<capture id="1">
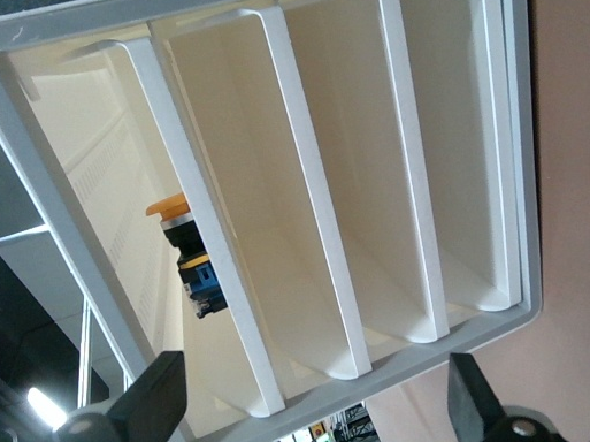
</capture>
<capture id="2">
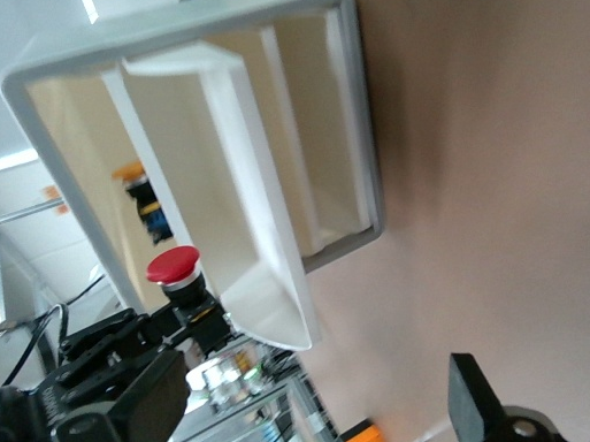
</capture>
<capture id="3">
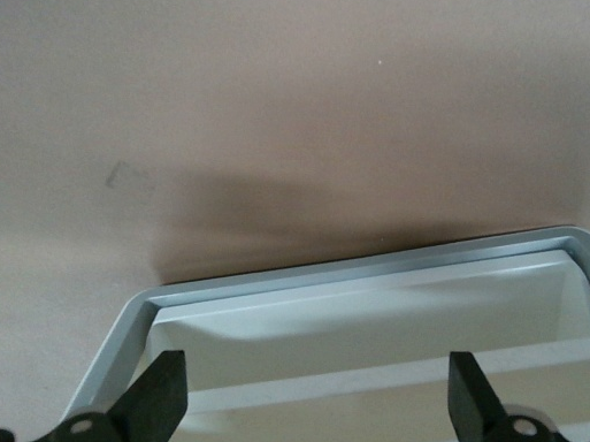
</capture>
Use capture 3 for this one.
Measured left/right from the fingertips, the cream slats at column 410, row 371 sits 40 mm right.
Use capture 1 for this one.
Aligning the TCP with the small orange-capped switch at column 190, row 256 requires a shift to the left.
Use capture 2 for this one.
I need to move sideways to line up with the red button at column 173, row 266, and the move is 137 mm left.
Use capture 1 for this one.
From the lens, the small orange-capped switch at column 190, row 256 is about 275 mm away.
